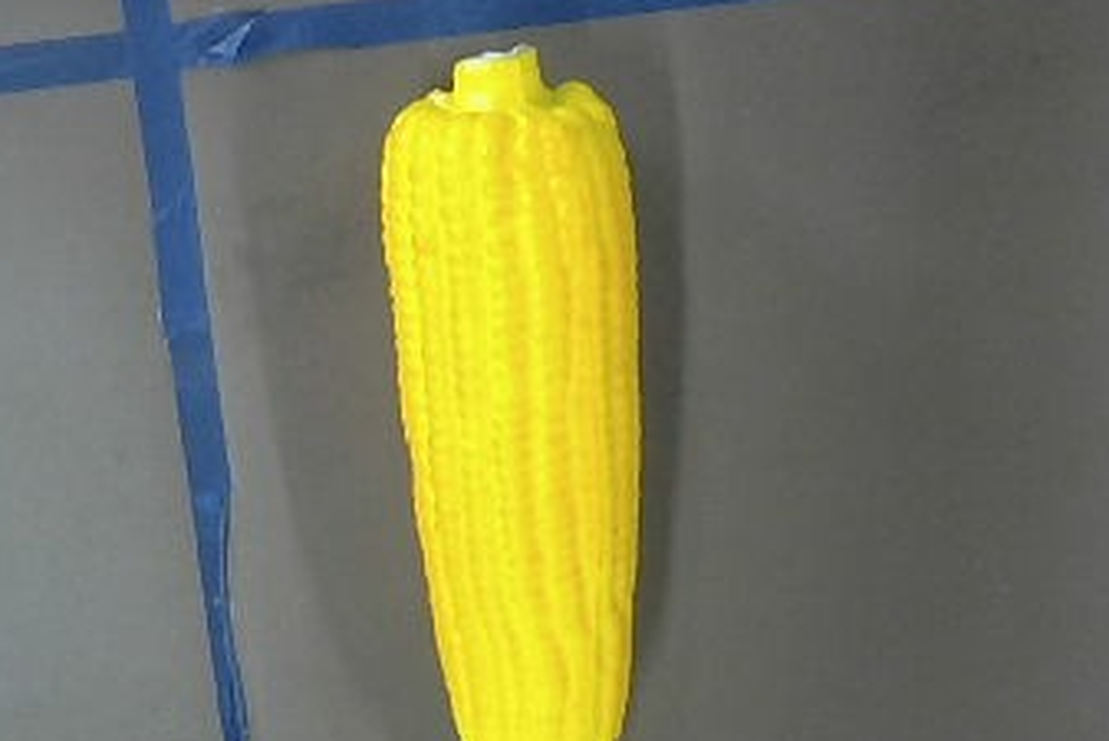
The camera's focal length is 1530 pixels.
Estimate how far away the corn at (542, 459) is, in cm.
31.7
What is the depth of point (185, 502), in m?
0.353
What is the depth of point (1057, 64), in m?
0.331
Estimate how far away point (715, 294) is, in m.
0.344
